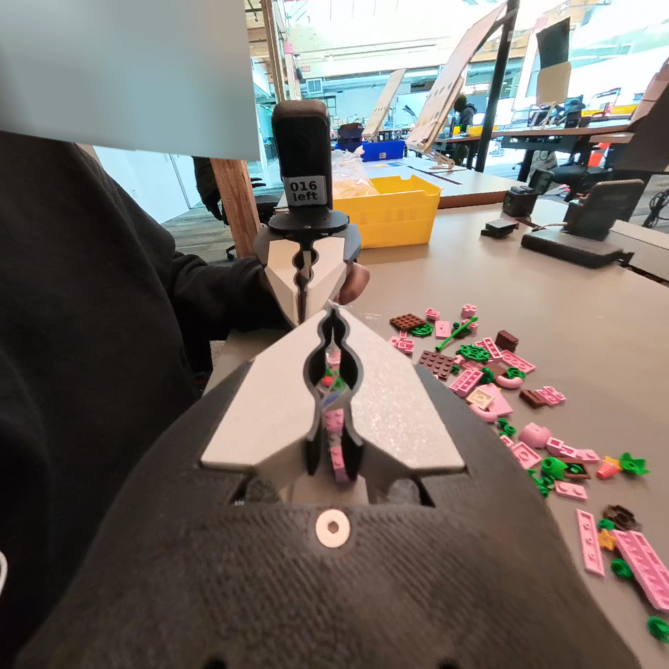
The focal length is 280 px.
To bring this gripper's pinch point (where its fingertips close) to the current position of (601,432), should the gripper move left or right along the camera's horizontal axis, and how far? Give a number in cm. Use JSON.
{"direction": "right", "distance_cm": 20.4}

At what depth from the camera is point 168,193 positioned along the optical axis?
4.309 m

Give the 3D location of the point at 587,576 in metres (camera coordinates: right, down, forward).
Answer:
(0.135, 0.128, 0.149)

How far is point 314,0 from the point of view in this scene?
4733 millimetres

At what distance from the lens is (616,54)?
4027 millimetres

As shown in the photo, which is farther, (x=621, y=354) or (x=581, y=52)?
(x=581, y=52)

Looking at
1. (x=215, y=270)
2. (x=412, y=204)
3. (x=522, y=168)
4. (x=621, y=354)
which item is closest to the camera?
(x=621, y=354)

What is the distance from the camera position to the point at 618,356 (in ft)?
0.907

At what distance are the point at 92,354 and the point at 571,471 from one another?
35.2cm

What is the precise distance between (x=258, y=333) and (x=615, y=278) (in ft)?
1.655

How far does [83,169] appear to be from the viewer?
232 mm

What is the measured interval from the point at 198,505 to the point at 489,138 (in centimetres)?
185.8

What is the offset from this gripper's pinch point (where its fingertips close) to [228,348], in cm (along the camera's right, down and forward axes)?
(-12.7, 3.2, 18.3)

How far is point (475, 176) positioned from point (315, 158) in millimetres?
1048

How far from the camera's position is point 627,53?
3933 millimetres

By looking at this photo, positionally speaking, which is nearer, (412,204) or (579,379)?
(579,379)

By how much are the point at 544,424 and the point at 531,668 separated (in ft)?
0.774

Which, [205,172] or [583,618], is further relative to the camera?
[205,172]

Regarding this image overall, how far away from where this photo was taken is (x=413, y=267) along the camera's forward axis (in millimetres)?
488

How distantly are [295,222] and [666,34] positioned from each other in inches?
262.29

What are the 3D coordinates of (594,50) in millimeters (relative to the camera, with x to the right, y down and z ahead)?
(3882, -4242, 4195)

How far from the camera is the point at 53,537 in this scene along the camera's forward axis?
16.4 centimetres

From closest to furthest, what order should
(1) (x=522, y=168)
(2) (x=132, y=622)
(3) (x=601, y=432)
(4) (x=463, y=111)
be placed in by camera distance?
(2) (x=132, y=622), (3) (x=601, y=432), (1) (x=522, y=168), (4) (x=463, y=111)

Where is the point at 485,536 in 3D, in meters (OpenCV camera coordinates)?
(0.026, 0.035, 0.049)

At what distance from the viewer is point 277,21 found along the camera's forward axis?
4.861 m

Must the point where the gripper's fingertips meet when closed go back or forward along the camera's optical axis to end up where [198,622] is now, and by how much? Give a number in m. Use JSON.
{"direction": "back", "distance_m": 0.113}

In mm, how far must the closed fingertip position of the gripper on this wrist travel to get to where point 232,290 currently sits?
241
